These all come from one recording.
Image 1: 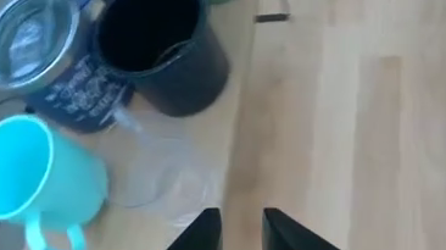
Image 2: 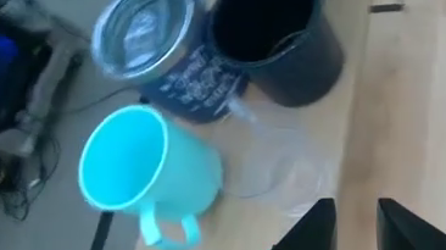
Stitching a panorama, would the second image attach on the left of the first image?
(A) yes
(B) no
A
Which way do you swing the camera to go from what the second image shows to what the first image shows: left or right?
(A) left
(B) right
B
